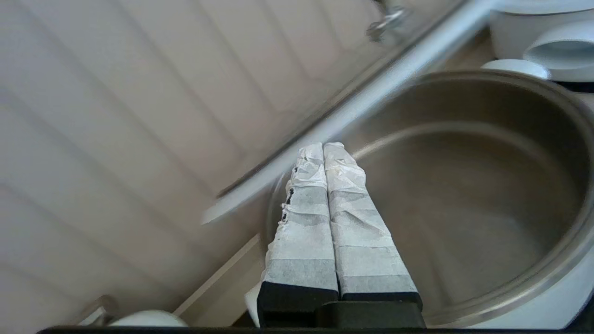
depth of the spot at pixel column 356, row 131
17.3 in.
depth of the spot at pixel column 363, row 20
19.5 in.
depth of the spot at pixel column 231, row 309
16.9 in.
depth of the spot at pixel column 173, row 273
18.3 in.
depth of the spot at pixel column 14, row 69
11.9 in.
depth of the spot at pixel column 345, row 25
19.0 in.
